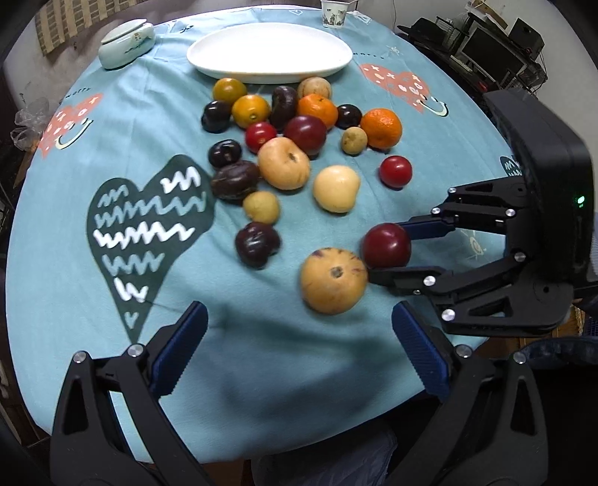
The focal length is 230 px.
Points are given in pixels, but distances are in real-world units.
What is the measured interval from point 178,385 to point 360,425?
0.137 metres

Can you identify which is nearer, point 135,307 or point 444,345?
point 444,345

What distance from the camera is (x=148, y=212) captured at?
6.41 inches

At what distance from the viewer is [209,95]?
0.230 m

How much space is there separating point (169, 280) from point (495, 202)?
24.4 centimetres

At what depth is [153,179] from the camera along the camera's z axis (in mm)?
176

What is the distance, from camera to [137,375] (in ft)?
0.163

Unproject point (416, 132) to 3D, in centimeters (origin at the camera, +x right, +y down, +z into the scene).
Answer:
(16.0, -14.2, 26.0)

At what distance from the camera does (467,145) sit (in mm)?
274

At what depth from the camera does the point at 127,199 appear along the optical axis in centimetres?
16.5

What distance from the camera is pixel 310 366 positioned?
14.0 centimetres

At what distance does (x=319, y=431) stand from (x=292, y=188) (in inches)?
7.48

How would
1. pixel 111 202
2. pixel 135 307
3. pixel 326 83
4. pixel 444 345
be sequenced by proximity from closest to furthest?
pixel 444 345 < pixel 135 307 < pixel 111 202 < pixel 326 83

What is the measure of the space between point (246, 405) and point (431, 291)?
13.9 centimetres

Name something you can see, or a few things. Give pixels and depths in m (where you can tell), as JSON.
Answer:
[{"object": "dark purple fruit", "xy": [258, 243], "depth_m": 0.152}, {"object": "blue tabletop", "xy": [56, 243]}, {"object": "white plate", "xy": [269, 56], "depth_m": 0.280}]

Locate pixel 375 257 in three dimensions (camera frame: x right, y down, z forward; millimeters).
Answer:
(54, 15, 155)

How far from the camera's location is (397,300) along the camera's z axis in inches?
6.49

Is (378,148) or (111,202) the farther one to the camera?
(378,148)
